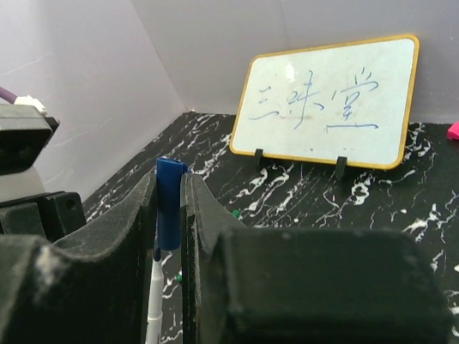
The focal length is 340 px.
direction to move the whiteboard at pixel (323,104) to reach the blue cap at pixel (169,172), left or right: left
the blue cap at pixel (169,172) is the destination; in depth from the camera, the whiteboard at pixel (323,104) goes closer
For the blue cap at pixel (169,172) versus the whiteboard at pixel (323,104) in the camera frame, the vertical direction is down.
